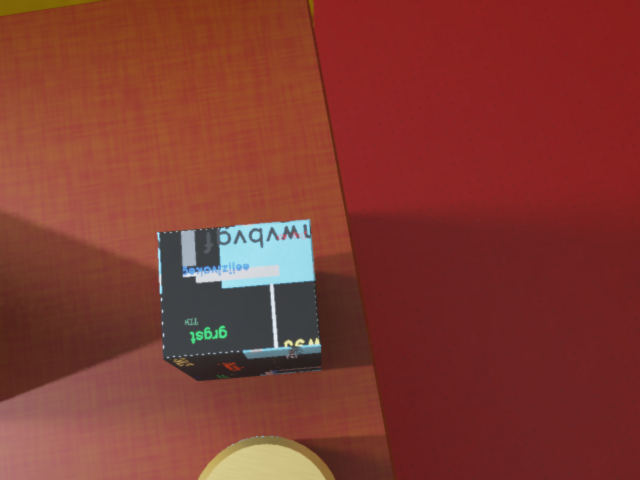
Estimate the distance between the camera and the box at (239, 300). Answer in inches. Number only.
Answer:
16.9
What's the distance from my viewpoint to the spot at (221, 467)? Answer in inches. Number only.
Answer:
16.6
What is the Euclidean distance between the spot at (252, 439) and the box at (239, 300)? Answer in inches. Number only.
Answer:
2.7
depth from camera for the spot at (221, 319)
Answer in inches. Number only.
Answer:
16.8
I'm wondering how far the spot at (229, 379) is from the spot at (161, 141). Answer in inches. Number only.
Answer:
6.4
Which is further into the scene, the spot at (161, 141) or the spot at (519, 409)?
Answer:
spot at (519, 409)
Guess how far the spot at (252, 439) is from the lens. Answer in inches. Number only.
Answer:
16.8
